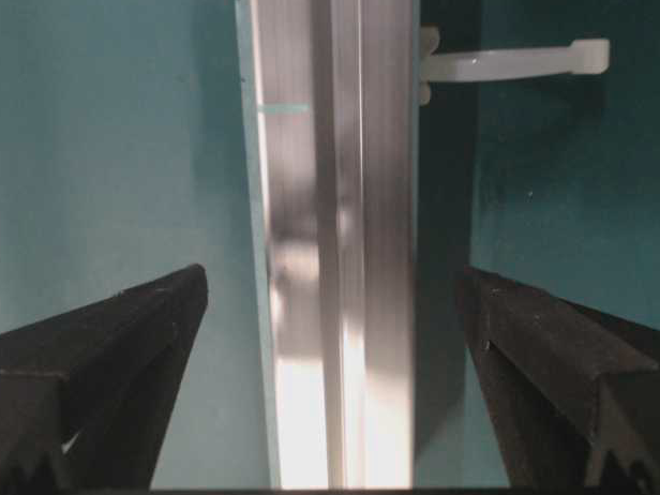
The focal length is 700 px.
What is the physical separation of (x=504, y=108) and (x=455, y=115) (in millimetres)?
12

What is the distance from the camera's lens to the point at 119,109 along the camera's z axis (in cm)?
17.5

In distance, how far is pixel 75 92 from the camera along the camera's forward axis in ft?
0.573

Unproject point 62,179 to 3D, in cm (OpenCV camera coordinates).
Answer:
(-7.0, -1.8, 18.3)

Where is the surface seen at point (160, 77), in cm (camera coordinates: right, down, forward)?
(-4.2, -4.2, 17.2)

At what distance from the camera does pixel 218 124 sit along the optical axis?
0.175 metres

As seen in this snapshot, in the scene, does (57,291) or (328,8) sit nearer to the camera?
(328,8)

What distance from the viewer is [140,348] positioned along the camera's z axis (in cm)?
11.8

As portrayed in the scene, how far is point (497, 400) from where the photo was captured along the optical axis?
136 millimetres

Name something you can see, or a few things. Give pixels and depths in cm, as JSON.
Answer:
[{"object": "rail", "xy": [338, 201], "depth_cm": 14.0}]

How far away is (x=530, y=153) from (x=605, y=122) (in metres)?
0.019

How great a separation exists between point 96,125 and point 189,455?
0.341 ft

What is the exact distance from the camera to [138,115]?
6.90 inches

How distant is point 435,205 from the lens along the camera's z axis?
180 millimetres

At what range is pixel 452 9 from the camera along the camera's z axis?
0.162 m

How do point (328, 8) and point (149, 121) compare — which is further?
point (149, 121)

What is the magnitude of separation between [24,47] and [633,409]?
0.524 ft
